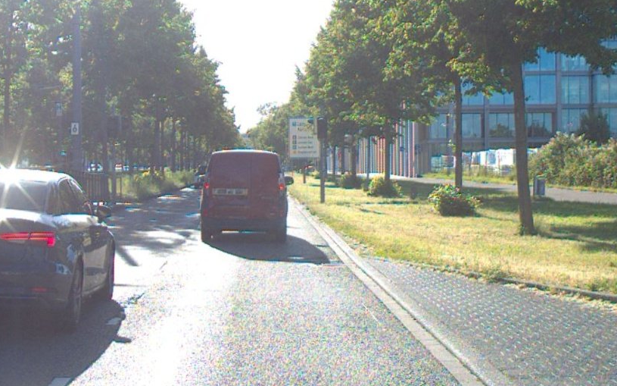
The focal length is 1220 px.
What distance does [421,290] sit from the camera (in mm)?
15134

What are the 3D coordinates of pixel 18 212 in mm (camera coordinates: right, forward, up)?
(-2428, 10223, -160)

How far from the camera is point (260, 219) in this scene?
77.9 ft

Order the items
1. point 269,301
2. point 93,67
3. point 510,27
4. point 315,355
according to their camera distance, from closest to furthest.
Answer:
point 315,355 → point 269,301 → point 510,27 → point 93,67

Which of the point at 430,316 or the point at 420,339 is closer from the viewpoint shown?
the point at 420,339

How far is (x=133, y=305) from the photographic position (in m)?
13.8

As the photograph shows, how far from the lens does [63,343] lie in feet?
34.2

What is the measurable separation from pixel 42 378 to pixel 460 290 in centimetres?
707

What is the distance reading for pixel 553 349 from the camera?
9997 mm

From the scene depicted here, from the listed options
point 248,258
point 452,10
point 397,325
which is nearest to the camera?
point 397,325

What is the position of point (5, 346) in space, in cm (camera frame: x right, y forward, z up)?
(-260, 1050, -125)

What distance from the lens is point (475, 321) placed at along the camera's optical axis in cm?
1196

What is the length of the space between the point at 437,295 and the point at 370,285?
7.21 ft

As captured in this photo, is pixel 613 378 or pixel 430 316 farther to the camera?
pixel 430 316

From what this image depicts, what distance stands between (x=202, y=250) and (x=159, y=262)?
2.89m

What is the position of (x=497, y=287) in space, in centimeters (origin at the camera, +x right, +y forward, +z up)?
(234, 1528, -112)

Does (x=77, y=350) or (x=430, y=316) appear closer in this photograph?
(x=77, y=350)

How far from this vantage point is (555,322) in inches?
460

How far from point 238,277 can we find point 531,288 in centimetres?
450

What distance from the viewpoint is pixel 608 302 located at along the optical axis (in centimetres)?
1293

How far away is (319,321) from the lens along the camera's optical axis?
12509 millimetres

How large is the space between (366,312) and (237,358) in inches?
142

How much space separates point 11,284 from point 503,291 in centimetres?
697
